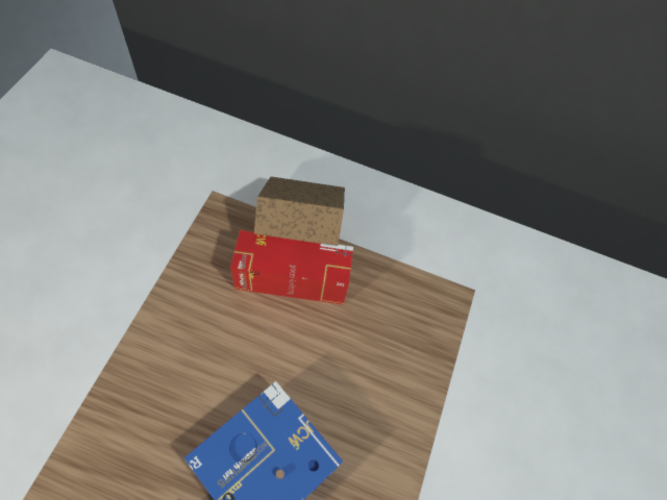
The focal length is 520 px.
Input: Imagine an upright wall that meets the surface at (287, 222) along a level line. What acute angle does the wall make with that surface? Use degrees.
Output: 41 degrees
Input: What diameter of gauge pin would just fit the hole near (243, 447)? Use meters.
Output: 0.024 metres
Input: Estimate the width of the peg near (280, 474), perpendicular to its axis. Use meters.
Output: 0.007 metres
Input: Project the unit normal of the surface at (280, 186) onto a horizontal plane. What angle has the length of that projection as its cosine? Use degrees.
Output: 49 degrees
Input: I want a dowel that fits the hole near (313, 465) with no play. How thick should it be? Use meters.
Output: 0.009 metres
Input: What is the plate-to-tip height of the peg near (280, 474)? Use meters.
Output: 0.007 metres
